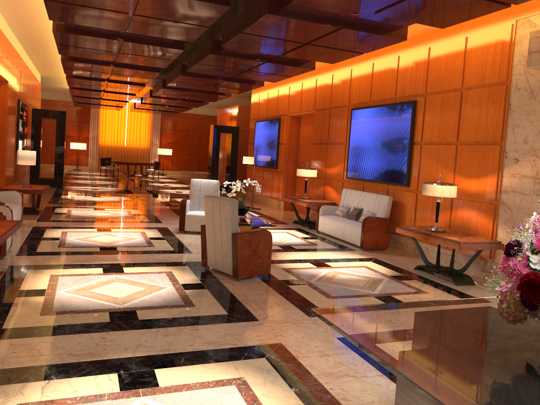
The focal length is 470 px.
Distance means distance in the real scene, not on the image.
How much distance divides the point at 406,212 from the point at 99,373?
6.06m

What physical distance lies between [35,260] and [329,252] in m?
4.25

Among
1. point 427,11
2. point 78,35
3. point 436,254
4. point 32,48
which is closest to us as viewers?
point 427,11

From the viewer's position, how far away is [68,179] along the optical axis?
62.1 ft

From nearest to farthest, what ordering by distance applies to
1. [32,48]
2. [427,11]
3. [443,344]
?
[443,344] < [427,11] < [32,48]

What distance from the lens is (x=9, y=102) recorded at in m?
10.5

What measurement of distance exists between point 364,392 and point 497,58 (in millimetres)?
5139

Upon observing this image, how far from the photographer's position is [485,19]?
21.6ft

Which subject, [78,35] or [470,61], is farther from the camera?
[78,35]

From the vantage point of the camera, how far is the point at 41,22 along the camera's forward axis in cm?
1066

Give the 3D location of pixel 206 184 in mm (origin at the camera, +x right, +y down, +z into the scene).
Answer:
(-1196, 19, 8794)

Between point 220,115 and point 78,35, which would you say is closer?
point 78,35

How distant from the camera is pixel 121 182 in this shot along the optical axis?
1940 centimetres

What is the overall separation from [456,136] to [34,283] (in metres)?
5.91

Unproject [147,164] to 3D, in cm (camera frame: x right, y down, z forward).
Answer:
(-597, -96, 2284)

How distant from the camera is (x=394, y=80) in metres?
8.45

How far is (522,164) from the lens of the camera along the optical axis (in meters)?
5.97

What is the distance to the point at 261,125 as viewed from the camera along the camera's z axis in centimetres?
1460

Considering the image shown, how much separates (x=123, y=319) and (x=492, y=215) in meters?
4.90

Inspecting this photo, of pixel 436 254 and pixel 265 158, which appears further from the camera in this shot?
pixel 265 158

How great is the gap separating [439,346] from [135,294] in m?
3.50

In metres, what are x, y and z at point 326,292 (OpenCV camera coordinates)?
(0.63, 1.22, 5.26)

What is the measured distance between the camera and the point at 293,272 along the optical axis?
6.09 metres
